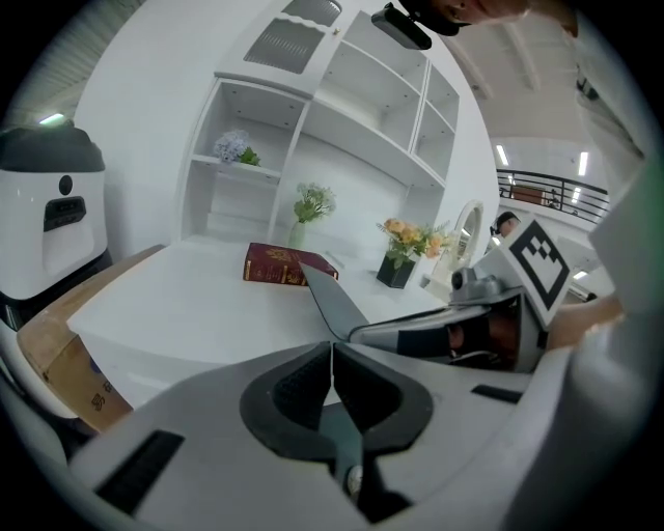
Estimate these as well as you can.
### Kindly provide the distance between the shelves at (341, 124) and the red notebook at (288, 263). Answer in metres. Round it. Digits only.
0.51

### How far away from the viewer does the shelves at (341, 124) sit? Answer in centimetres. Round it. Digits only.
43

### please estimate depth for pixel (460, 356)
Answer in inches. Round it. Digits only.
3

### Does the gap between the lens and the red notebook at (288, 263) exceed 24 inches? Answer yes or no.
no

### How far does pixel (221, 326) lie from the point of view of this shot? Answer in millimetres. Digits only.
180

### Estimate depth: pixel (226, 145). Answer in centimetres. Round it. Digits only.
29

